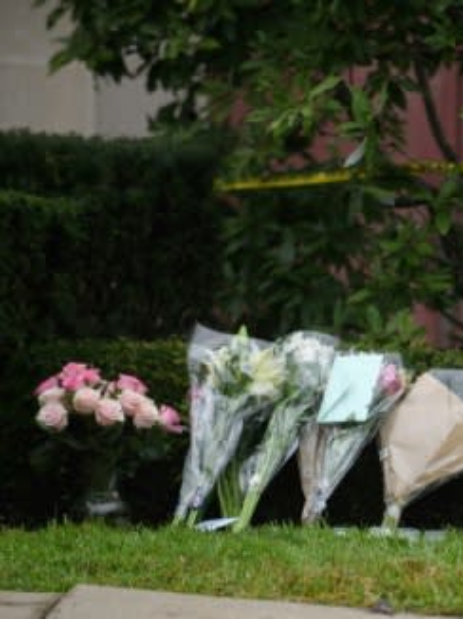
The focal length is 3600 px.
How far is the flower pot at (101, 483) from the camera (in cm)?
1585.2
